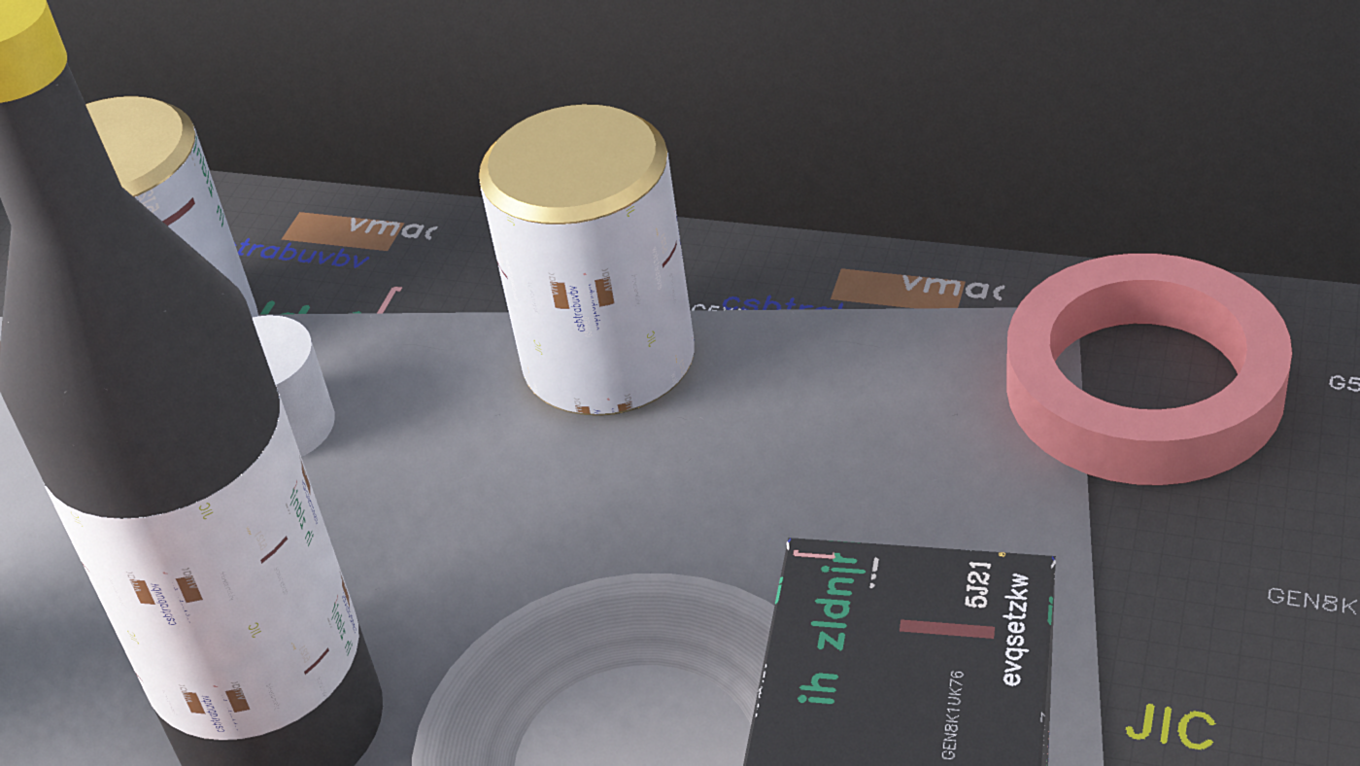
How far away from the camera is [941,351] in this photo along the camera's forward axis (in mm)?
807

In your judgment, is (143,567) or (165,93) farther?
(165,93)

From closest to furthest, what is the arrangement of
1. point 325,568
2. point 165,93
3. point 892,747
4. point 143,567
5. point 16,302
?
1. point 892,747
2. point 16,302
3. point 143,567
4. point 325,568
5. point 165,93

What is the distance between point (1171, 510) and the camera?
0.732 meters

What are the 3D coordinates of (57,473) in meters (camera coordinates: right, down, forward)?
(-0.183, 0.027, 0.569)

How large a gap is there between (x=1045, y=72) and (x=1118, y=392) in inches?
14.39

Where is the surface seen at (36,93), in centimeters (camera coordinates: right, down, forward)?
(-16.8, -7.5, 50.2)

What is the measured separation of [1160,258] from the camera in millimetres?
798

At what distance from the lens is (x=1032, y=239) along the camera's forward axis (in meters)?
1.183

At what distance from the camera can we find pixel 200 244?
0.804 metres

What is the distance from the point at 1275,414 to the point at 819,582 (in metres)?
0.341

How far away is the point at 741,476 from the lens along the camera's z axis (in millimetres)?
767

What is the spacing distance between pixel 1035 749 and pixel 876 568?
0.064 metres

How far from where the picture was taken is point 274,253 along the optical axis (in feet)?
2.981

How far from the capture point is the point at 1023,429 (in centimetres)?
76.8

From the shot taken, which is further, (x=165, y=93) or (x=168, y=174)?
(x=165, y=93)

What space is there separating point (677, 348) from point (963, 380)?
0.388 ft

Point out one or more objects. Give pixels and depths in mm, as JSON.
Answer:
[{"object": "can", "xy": [590, 258], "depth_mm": 738}]
